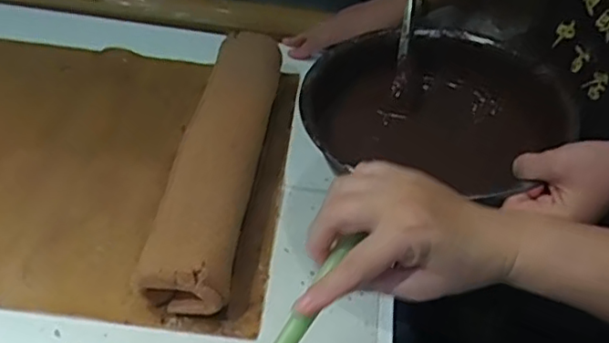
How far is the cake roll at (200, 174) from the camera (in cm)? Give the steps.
Opposite edges: (241, 31), (177, 313)
True size ≈ 30.8 cm
Size in the image = √((241 − 177)² + (313 − 31)²) = 289 px
Focal length ≈ 630 px
Depth = focal length × true size / size in the image = 630 × 30.8 / 289 = 67.1 cm
